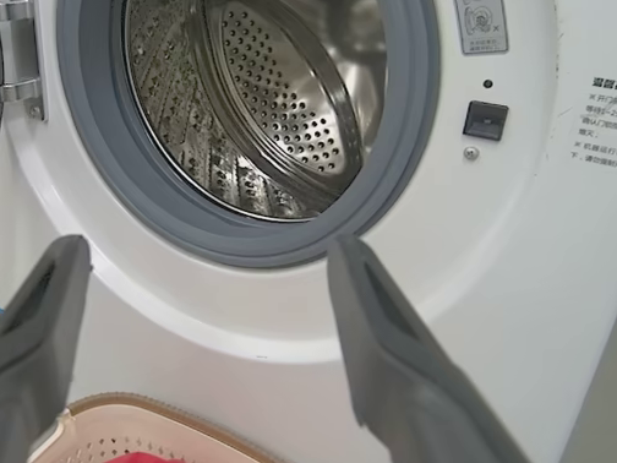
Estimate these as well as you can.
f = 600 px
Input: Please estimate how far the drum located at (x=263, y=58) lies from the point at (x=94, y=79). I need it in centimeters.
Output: 35.8
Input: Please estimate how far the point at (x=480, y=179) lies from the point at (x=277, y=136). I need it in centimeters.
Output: 51.3
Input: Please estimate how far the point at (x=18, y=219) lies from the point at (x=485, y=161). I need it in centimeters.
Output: 46.8
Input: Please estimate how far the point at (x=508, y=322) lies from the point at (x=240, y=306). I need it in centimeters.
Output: 22.4
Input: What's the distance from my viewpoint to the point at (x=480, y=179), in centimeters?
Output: 41.4
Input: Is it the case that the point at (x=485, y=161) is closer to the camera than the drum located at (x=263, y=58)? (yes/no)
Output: yes
